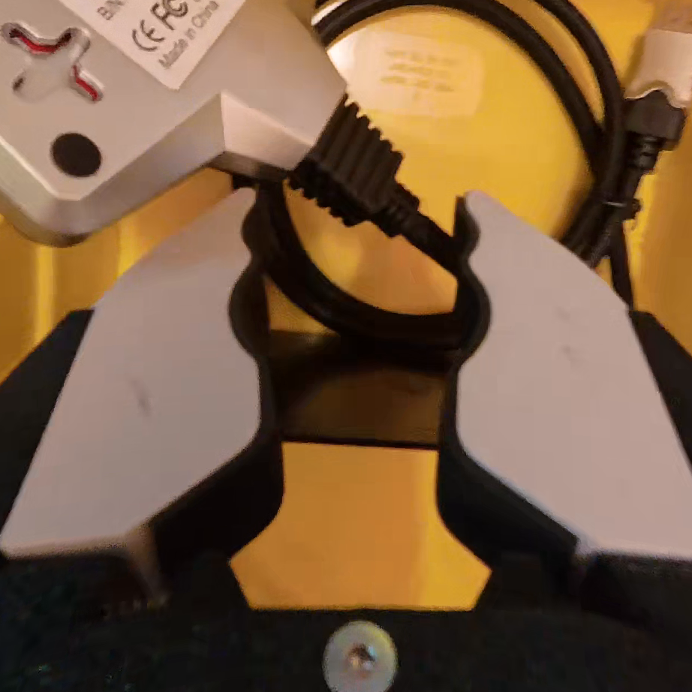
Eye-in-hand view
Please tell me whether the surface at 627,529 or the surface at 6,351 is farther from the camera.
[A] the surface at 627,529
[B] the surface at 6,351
[B]
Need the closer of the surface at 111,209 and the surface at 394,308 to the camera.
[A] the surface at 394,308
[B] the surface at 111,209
[B]
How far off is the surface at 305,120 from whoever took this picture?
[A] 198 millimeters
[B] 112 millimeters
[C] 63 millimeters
[B]
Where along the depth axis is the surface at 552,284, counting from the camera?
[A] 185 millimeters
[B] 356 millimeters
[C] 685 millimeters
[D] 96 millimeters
[D]
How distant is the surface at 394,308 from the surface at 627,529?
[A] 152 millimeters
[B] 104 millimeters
[A]
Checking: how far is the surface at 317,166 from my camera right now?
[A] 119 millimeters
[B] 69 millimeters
[A]
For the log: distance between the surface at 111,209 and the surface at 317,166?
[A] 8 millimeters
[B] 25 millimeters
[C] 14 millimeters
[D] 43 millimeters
[D]
